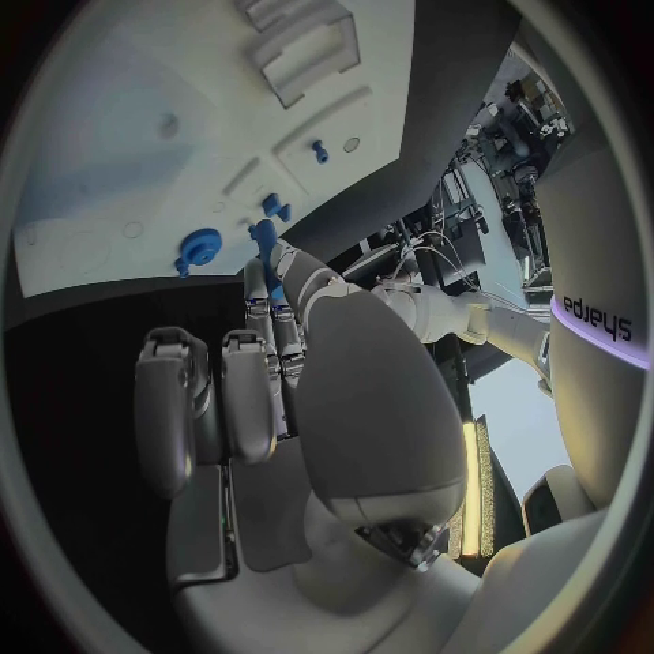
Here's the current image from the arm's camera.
Operator: Which one is farther, camera-wise: the point at column 369, row 228 or the point at column 210, row 222?
Robot: Looks like the point at column 369, row 228.
Operator: Distance of the point at column 221, row 146 from camera < 0.3 meters?
Robot: Yes
Operator: Depth reading at the point at column 465, row 224?
Robot: 1.126 meters, roughly.
Operator: Let me know the depth of the point at column 240, row 142.
Robot: Somewhere near 0.126 meters.
Operator: Which of these is closer to the viewer: the point at column 414, row 183 or the point at column 284, row 153?
Robot: The point at column 284, row 153 is in front.
Operator: Please give distance of the point at column 465, row 224 from the point at column 414, row 183.
Robot: Roughly 1.246 meters in a straight line.
